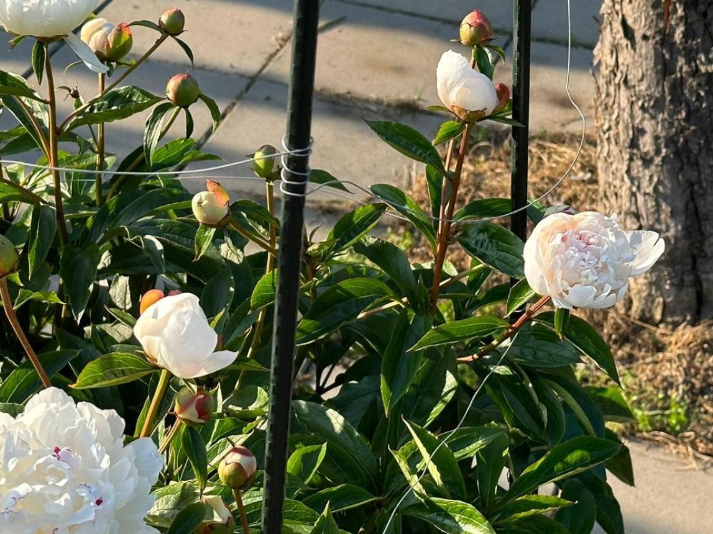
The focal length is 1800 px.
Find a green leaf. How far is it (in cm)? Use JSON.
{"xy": [563, 463], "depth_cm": 153.9}
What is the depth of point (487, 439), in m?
1.52
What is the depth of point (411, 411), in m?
1.61
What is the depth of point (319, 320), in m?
1.61
